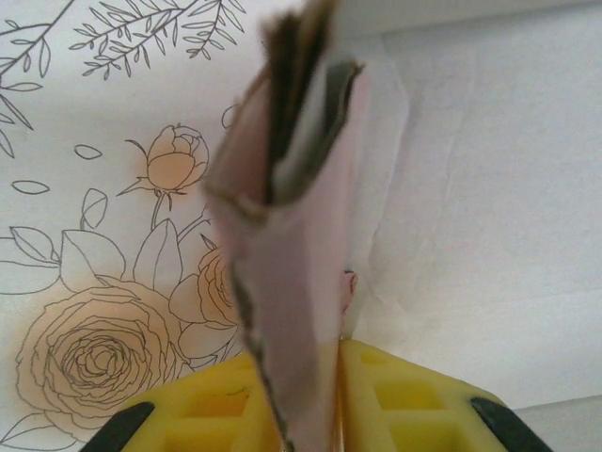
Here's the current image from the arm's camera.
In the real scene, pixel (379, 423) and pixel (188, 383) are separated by 3.7 centimeters, point to point.
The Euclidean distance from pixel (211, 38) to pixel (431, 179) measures 8.7 centimeters.
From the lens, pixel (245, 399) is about 7.1 centimeters away.
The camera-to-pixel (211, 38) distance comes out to 10.5 centimeters.
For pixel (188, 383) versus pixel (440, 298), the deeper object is pixel (440, 298).
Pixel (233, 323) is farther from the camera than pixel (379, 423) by 5.2 centimeters.
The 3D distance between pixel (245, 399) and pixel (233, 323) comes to 4.0 centimeters.
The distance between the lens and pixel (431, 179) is 13.4 centimeters.
